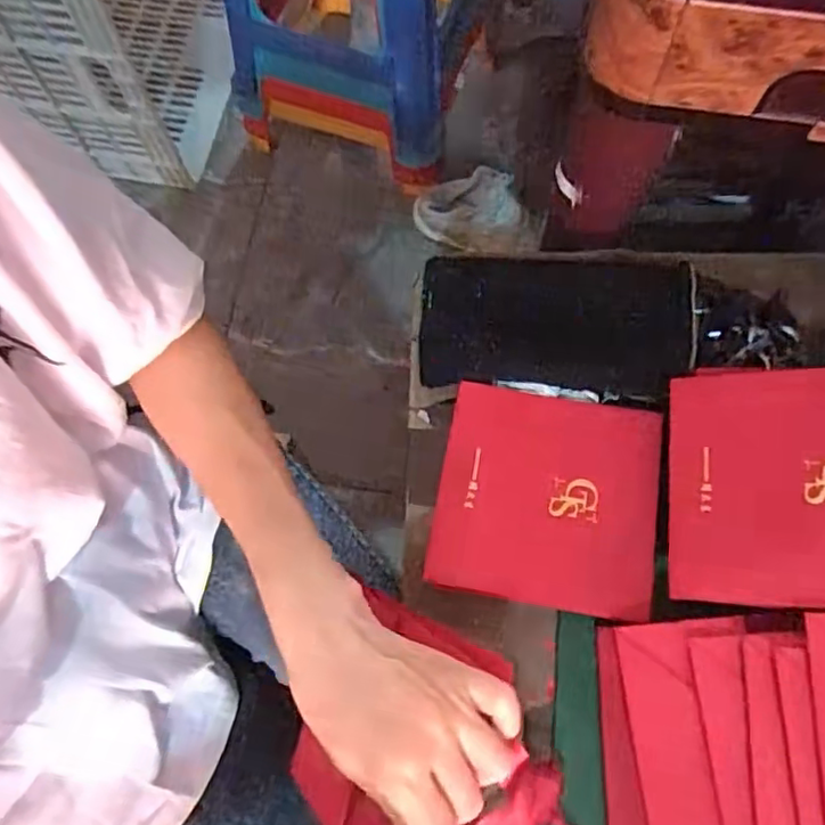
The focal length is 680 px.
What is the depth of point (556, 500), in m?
0.44
